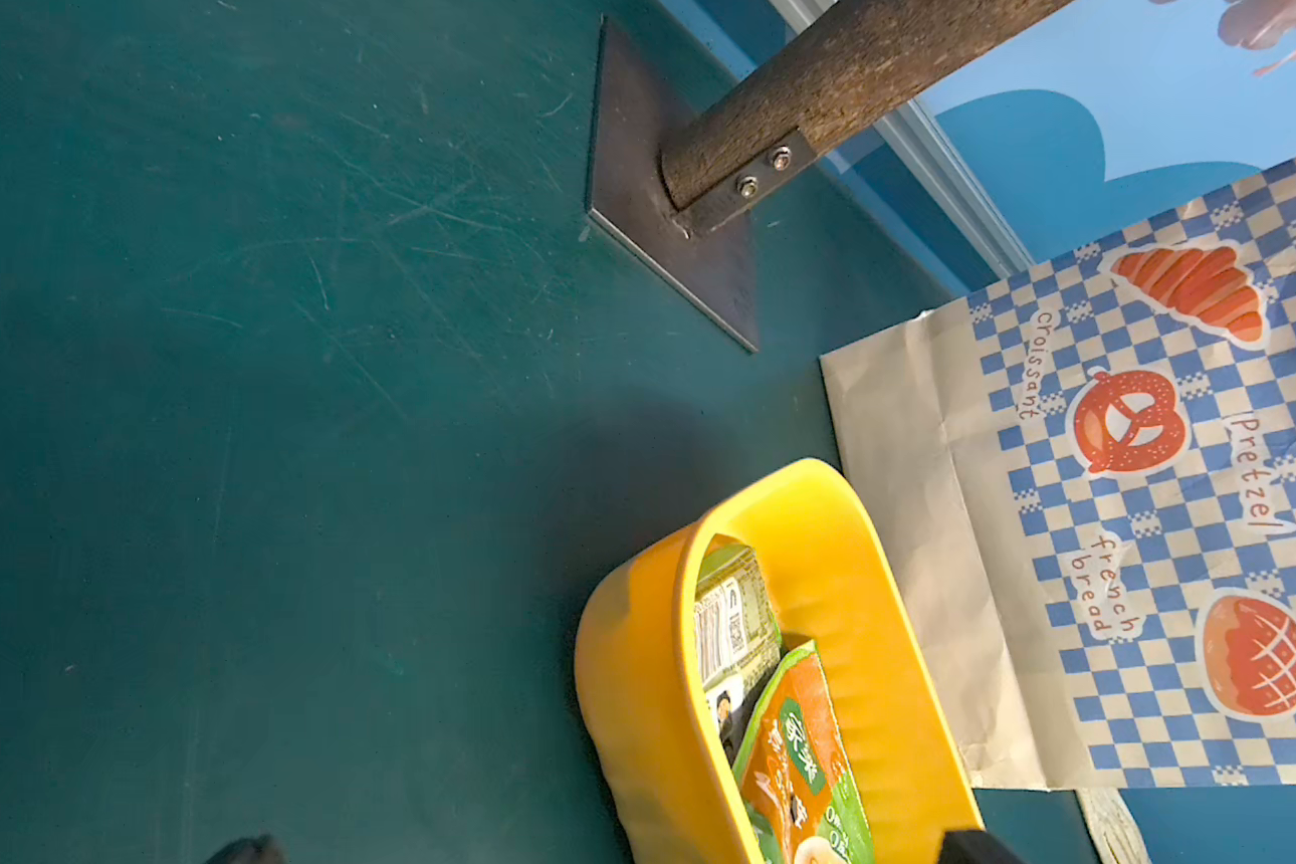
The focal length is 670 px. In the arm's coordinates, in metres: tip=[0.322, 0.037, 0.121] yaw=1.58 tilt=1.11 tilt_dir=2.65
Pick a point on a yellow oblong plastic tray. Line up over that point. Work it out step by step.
Yellow oblong plastic tray: at (799, 516)
Where the gripper would land: (304, 816)
Gap right in the image ≈ 0.178 m
Gap up in the image ≈ 0.105 m
Image right, in the arm's axes = (cos(yaw), sin(yaw)) = (cos(1.58), sin(1.58)) = (-0.009, 1.000)
Image up, in the arm's axes = (-sin(yaw), cos(yaw)) = (-1.000, -0.009)
Move = gap right * image right + gap up * image up = 0.178 * (-0.009, 1.000) + 0.105 * (-1.000, -0.009) = (-0.107, 0.177) m
Goal = tip + move = (0.322, 0.037) + (-0.107, 0.177) = (0.215, 0.214) m
Distance to move = sqrt((-0.107)^2 + 0.177^2) = 0.207 m
Lined up to begin with (within 0.02 m)? 0.207 >= 0.02, so no
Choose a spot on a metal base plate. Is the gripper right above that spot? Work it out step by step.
Metal base plate: at (704, 265)
Where the gripper would land: (304, 816)
Gap right in the image ≈ 0.165 m
Gap up in the image ≈ 0.246 m
Image right, in the arm's axes = (cos(yaw), sin(yaw)) = (cos(1.58), sin(1.58)) = (-0.009, 1.000)
Image up, in the arm's axes = (-sin(yaw), cos(yaw)) = (-1.000, -0.009)
Move = gap right * image right + gap up * image up = 0.165 * (-0.009, 1.000) + 0.246 * (-1.000, -0.009) = (-0.247, 0.163) m
Goal = tip + move = (0.322, 0.037) + (-0.247, 0.163) = (0.075, 0.200) m
Distance to move = sqrt((-0.247)^2 + 0.163^2) = 0.296 m
Lined up (within 0.02 m)? 0.296 >= 0.02, so no
